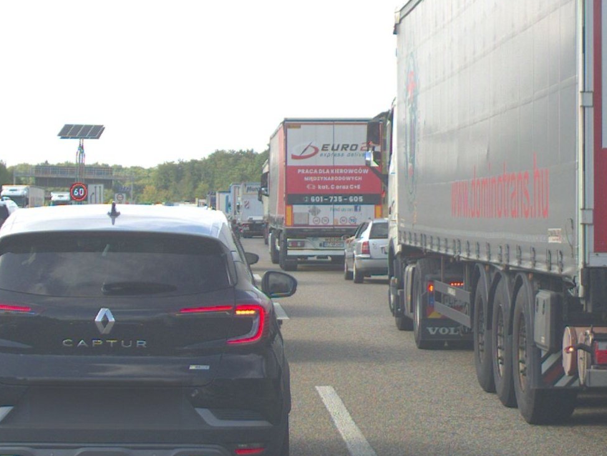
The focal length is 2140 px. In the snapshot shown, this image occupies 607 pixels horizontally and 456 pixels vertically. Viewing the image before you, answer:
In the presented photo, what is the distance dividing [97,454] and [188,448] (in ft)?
1.38

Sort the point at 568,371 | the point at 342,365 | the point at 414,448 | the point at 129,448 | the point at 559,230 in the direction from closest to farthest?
the point at 129,448, the point at 559,230, the point at 414,448, the point at 568,371, the point at 342,365

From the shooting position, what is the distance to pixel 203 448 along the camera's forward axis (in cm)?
984

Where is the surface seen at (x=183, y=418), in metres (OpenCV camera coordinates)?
(-0.55, 0.87, 9.87)

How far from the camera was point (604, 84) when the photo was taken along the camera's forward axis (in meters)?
12.5

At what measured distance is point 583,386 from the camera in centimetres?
1491

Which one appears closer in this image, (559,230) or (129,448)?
(129,448)

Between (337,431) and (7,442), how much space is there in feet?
17.5

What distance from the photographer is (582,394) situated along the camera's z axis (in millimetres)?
14904

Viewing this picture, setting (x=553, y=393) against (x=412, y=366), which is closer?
(x=553, y=393)

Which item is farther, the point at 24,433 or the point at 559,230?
the point at 559,230

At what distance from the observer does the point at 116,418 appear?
9.92 meters

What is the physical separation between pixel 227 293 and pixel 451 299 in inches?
515

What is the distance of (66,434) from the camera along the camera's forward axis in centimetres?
981

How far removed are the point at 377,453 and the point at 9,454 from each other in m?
4.19

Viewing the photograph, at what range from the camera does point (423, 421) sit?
1584cm

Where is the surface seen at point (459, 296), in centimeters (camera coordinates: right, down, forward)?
(170, 74, 2326)

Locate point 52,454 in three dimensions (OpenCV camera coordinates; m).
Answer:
(-1.15, 1.03, 9.81)

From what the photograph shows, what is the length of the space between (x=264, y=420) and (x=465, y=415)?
22.0ft

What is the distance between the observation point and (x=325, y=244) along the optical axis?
55.1 meters

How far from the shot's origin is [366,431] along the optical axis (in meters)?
15.0

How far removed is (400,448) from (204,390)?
4322 mm

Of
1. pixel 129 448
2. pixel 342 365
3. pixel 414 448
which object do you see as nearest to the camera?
pixel 129 448
